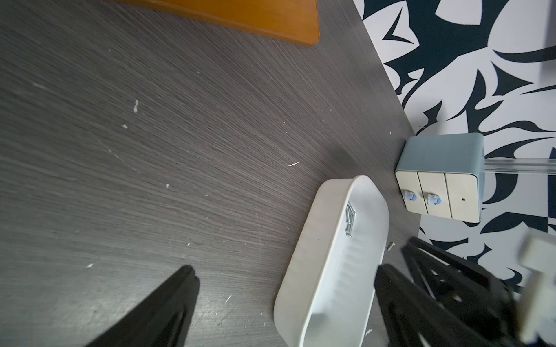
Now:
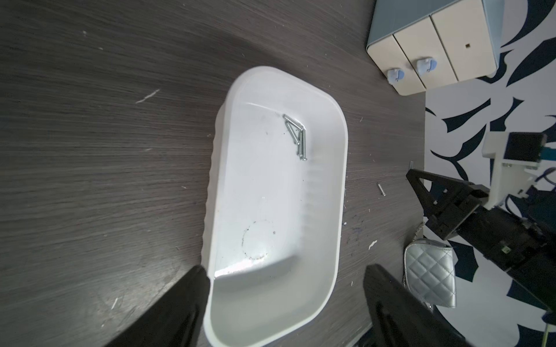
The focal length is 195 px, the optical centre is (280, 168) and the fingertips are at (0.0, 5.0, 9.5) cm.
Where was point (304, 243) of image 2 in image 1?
[334, 306]
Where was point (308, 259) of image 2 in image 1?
[335, 319]
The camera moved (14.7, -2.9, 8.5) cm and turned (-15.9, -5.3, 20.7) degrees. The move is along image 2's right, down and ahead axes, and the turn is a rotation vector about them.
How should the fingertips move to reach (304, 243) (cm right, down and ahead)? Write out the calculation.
Same point in image 1: (334, 306)
Lens distortion: small
With the camera's turn undone = (334, 306) rotated by (15.9, 5.3, -20.7) degrees = (378, 214)
Shift in x = 378 − 304 = 74 px
Pixels from centre = 378 − 280 = 98 px
Depth = (focal length × move right − pixels from centre × move ahead) / shift = (195 × 14.7 − 98 × 8.5) / 74 = (2866.5 − 833) / 74 = 2033.5 / 74 = 27.5 cm
Right of the camera ≈ 3.5 cm
Down from the camera ≈ 10.0 cm
Offset = (right, down, depth) − fingertips = (3.5, 10.0, 27.5) − (0.0, 5.0, 9.5) = (3.5, 5.0, 18.0) cm
Would the fingertips close on that exact spot? no
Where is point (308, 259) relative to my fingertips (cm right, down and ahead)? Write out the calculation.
Same point in image 1: (335, 319)
Lens distortion: small
With the camera's turn undone = (335, 319) rotated by (15.9, 5.3, -20.7) degrees = (382, 223)
Shift in x = 382 − 308 = 74 px
Pixels from centre = 382 − 280 = 102 px
Depth = (focal length × move right − pixels from centre × move ahead) / shift = (195 × 14.7 − 102 × 8.5) / 74 = (2866.5 − 867) / 74 = 1999.5 / 74 = 27.0 cm
Right of the camera ≈ 3.9 cm
Down from the camera ≈ 11.9 cm
Offset = (right, down, depth) − fingertips = (3.9, 11.9, 27.0) − (0.0, 5.0, 9.5) = (3.9, 6.9, 17.5) cm
Would the fingertips close on that exact spot? no
